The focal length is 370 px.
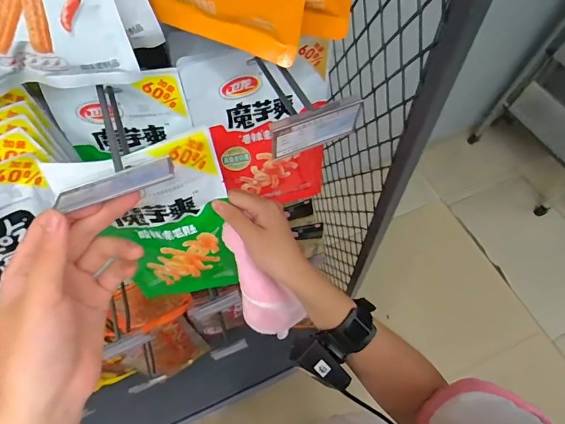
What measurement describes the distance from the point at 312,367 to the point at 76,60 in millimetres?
347

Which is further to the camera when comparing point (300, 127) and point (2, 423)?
point (300, 127)

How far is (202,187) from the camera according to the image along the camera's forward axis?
0.362m

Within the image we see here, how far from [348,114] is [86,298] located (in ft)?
0.800

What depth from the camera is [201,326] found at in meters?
1.020

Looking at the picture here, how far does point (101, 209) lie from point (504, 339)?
159.7 cm

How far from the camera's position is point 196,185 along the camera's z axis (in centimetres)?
35.8

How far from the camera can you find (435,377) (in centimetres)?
40.2

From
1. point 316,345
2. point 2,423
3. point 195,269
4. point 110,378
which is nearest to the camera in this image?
point 2,423

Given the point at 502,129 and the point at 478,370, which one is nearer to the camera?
the point at 478,370

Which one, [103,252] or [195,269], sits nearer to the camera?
[103,252]

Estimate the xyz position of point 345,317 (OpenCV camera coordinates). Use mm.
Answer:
(66, 111, 392)

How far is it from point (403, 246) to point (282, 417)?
2.795 feet

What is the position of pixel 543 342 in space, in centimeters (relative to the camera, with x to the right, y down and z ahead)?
(92.3, 46.0, 131.2)

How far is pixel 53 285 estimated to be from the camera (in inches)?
8.43

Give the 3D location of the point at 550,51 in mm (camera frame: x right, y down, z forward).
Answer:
(1055, -630, 1460)

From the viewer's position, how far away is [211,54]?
1.262ft

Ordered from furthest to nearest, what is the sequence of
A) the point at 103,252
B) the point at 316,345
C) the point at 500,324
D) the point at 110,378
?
the point at 500,324
the point at 110,378
the point at 316,345
the point at 103,252

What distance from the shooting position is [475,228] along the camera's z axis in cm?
203.9

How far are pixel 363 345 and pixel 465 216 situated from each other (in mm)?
1921

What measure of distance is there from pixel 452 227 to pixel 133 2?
1.515m

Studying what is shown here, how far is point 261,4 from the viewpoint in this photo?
275mm

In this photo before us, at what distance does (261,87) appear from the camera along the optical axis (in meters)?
0.425
